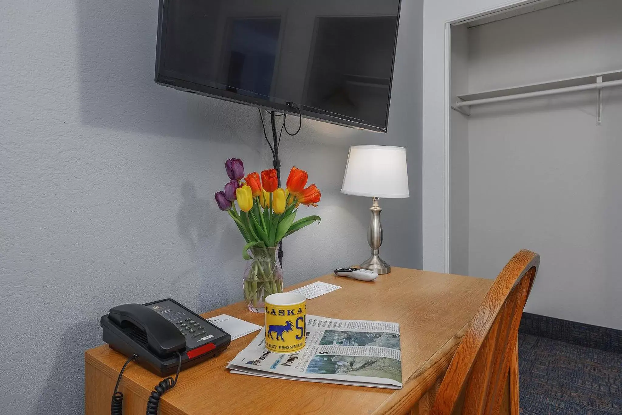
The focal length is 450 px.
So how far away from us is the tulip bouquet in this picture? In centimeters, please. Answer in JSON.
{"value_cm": 103.2}
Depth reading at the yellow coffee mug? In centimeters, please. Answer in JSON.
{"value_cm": 79.5}
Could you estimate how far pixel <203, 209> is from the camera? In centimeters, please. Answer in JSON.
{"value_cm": 112.2}
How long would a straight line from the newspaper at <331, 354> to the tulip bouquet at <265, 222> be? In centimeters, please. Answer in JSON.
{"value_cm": 36.3}
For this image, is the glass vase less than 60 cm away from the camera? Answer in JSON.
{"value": false}
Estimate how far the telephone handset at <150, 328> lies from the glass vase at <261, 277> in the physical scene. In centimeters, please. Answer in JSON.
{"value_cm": 30.8}
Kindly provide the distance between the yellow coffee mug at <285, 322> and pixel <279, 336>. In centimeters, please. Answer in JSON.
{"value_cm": 2.8}
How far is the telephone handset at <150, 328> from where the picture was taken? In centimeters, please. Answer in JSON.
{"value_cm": 75.1}
